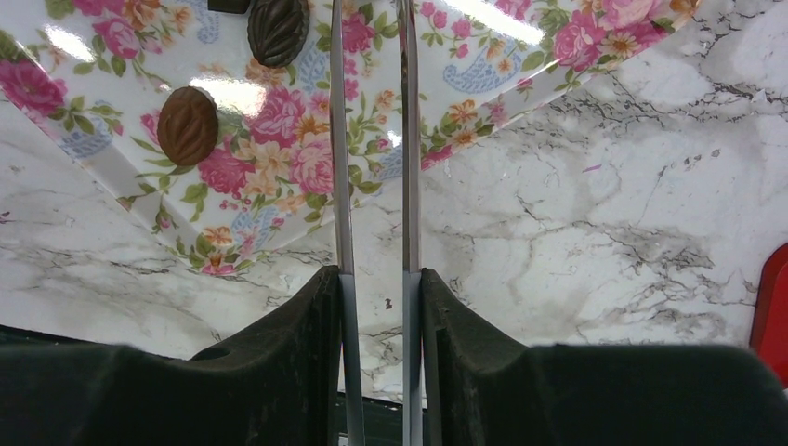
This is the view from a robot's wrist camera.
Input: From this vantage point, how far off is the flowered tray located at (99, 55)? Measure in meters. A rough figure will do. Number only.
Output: 0.17
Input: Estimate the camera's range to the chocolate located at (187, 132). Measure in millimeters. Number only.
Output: 181
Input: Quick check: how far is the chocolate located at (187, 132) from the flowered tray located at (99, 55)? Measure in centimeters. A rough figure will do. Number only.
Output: 5
